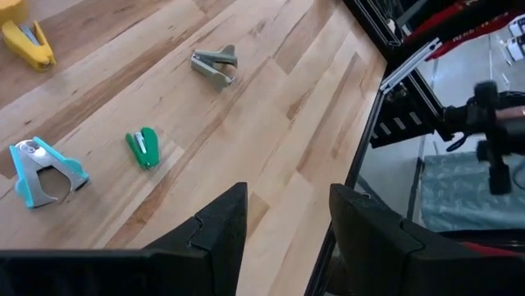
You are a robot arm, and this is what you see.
[request] Which is safer from a crop that removes the top part of the photo, the grey stapler remover at x=213, y=60 or the green stapler at x=144, y=148?
[reply] the green stapler
[request] From the camera's view, if the gripper moved a little rightward, would the space between it and the grey stapler remover at x=213, y=60 get larger or smaller?
[reply] larger
